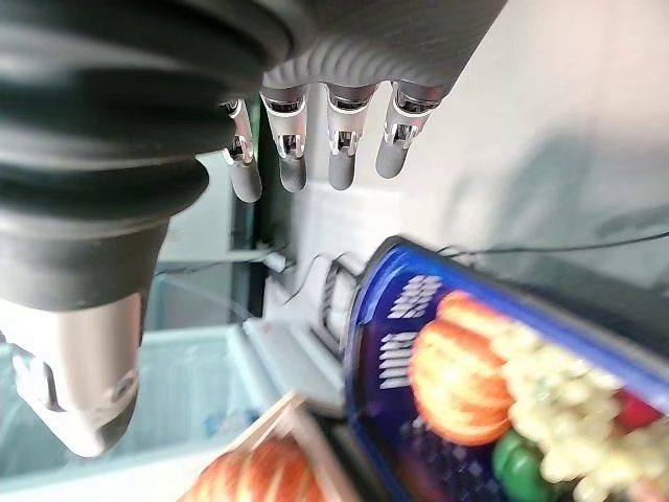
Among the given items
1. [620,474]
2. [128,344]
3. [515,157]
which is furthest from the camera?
[515,157]

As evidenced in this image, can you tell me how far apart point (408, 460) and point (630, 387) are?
1.057 ft

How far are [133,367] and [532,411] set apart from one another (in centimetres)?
38.2

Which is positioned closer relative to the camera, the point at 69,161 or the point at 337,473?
the point at 69,161

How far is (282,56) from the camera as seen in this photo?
6.4cm

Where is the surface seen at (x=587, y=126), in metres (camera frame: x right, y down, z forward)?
(0.488, -0.249, 0.599)

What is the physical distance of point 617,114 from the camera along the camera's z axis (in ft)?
1.84

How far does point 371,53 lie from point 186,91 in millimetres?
50

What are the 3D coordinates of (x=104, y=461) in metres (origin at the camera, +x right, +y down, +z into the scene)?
(-0.429, 0.398, 0.675)

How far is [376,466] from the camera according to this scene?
457mm

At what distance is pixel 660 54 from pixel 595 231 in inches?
11.30

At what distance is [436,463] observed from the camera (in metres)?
0.48

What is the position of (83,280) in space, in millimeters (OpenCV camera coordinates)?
(-36, 2, 51)

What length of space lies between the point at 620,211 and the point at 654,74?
0.22 m

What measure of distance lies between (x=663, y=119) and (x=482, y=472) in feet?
1.96

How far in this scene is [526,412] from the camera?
0.34 m

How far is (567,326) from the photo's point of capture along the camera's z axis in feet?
0.89

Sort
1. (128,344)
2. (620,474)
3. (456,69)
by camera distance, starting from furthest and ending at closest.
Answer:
1. (620,474)
2. (456,69)
3. (128,344)

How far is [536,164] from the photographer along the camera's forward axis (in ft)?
2.21

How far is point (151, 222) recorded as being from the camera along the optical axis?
0.175 ft

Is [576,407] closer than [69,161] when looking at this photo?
No

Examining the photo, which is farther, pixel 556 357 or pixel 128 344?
pixel 556 357

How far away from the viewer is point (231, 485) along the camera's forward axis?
415mm
